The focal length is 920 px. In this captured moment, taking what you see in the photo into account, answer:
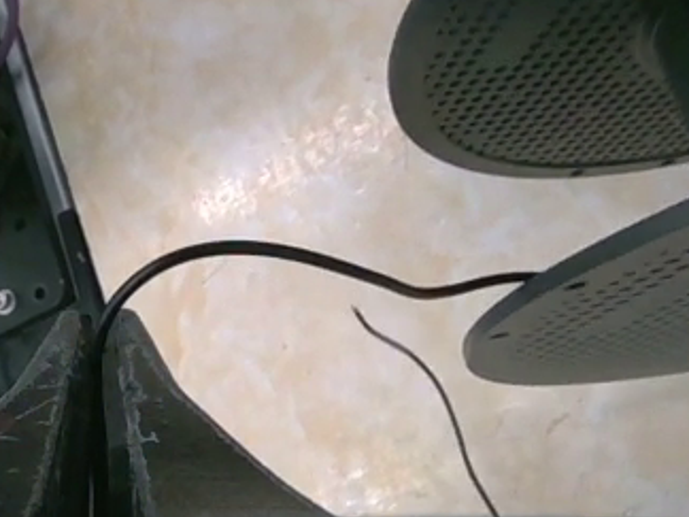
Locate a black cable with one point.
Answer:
[288,254]

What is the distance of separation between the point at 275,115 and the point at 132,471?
0.373 metres

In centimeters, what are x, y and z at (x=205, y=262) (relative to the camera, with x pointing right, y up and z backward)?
(-6.7, -0.2, -44.0)

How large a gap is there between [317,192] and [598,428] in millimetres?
149

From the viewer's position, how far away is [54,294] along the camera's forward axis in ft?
1.470

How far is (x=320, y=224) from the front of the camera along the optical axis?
42.7cm

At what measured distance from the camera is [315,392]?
41.4cm

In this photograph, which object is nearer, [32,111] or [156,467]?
[156,467]

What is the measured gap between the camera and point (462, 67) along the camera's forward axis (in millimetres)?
196

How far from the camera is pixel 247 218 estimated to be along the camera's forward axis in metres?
0.438

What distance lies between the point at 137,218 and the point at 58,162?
0.062m

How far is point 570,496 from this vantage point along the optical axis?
0.382 meters

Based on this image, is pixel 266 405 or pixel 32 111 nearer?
pixel 266 405

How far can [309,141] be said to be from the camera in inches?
17.15

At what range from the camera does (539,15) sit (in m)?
0.183

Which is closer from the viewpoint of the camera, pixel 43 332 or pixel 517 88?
pixel 517 88

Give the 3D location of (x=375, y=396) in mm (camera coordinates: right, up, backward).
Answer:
(11, -58, -407)

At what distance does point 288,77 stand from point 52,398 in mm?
362
